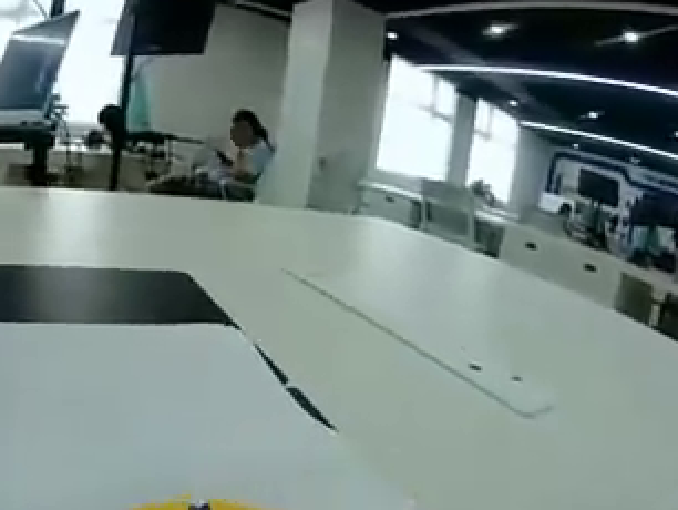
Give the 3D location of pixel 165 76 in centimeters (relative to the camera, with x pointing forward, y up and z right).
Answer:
(423.1, 182.3, -163.7)

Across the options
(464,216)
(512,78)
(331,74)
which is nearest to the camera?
(464,216)

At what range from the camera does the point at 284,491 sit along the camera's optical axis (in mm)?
149

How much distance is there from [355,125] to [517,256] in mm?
2561

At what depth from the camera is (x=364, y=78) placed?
4558 mm

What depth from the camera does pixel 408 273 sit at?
1.922 ft

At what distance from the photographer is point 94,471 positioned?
0.421 ft

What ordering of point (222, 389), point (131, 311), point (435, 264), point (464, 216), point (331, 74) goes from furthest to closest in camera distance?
1. point (331, 74)
2. point (464, 216)
3. point (435, 264)
4. point (131, 311)
5. point (222, 389)

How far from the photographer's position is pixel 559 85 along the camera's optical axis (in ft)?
17.34

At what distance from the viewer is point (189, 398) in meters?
0.19

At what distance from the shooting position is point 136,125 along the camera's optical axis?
5.886 feet

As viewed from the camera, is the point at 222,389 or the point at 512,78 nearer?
the point at 222,389

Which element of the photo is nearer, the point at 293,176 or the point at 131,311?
the point at 131,311

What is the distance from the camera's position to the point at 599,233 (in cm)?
500.1

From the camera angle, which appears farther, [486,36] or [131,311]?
[486,36]

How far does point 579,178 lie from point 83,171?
522.4cm

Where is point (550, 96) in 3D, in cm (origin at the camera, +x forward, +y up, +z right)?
(569.3, 210.2, 300.7)

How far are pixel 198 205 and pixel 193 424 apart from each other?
64.3 cm

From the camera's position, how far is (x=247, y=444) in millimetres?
171

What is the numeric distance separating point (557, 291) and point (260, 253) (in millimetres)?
546

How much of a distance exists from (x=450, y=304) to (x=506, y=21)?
4749 mm

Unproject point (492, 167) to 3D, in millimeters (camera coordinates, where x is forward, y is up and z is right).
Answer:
(6454, 1239, 2271)

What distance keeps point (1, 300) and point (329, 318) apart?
0.764 feet
